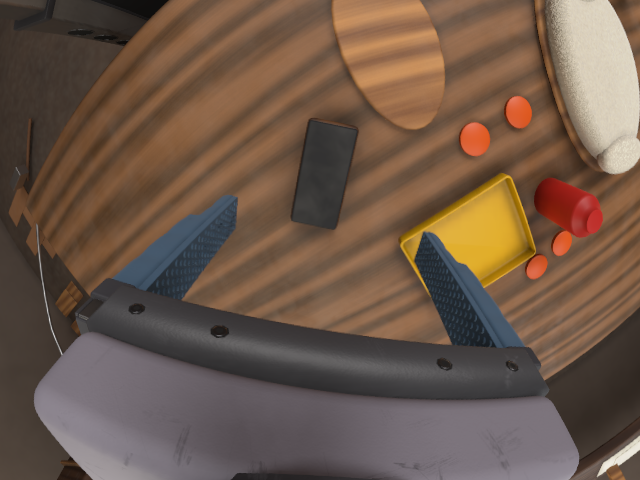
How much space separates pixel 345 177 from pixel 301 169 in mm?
51

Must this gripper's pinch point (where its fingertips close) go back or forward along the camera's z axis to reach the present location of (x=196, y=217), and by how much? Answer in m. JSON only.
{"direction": "back", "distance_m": 0.052}

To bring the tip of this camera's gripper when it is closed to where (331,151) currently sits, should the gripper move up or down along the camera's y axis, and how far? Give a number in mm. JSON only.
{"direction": "up", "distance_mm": 92}

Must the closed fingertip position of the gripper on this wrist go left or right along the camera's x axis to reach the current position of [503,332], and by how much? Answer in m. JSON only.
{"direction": "right", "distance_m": 0.068}

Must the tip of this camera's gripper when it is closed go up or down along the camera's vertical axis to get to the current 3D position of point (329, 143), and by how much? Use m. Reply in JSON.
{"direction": "up", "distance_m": 0.101}

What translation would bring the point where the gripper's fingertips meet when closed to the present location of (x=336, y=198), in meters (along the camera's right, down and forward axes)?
(0.013, -0.041, 0.148)

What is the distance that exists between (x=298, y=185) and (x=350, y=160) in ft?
0.219

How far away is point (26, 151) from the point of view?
1.036 meters

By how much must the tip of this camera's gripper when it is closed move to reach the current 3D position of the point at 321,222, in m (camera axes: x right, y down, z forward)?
(-0.004, -0.014, 0.161)

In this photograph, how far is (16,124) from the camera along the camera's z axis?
101.1 centimetres

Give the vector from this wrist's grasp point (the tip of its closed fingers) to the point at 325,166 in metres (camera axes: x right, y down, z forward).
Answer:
(0.000, -0.076, 0.134)

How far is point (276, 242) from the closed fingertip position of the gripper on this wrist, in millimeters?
222

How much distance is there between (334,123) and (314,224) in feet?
0.402

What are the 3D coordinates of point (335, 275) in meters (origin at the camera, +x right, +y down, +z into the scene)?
(0.022, 0.051, 0.436)

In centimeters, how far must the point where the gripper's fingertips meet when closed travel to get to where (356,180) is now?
19.0

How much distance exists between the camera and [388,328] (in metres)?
0.470

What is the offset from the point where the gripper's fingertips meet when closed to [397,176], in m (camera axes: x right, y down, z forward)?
(0.092, -0.074, 0.167)

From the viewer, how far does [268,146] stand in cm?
36.8

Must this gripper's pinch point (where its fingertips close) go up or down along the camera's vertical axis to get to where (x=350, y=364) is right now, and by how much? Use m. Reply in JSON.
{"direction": "down", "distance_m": 0.037}

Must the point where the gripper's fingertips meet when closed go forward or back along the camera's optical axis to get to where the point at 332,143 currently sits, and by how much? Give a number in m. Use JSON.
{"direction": "forward", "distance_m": 0.123}
